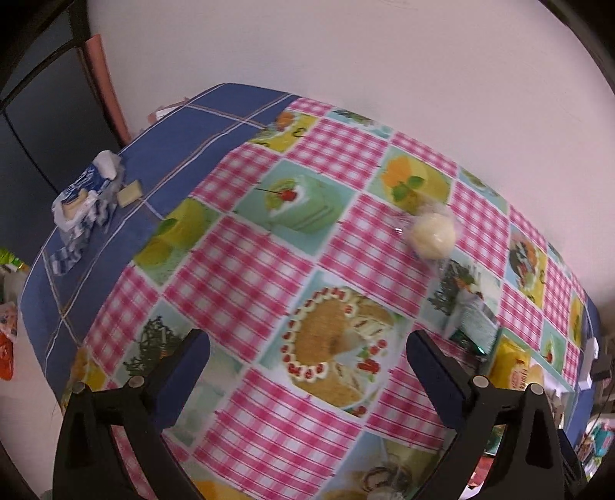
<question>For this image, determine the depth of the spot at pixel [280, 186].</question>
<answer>291 mm.</answer>
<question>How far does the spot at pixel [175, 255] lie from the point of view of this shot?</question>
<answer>243 mm.</answer>
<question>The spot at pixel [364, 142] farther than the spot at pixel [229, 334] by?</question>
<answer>118 mm.</answer>
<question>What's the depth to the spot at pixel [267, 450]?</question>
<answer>169 mm.</answer>
